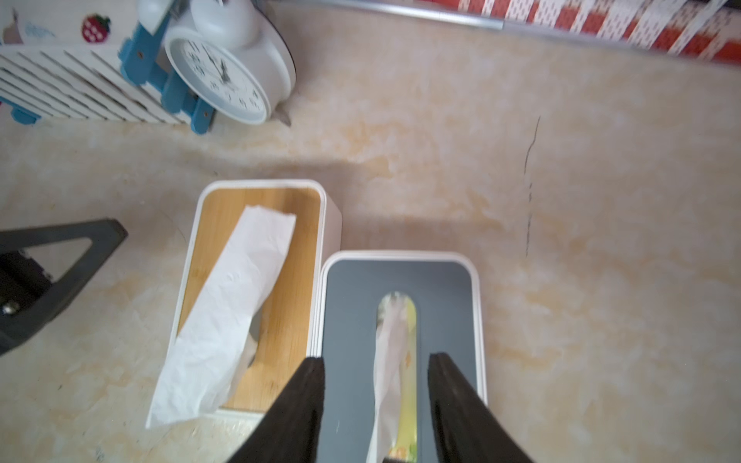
From the hand's current position, the tissue paper located at (212, 351) is to the left.
For the fingertips to be even with the tissue paper located at (212, 351), the arm must advance 4.8 centimetres.
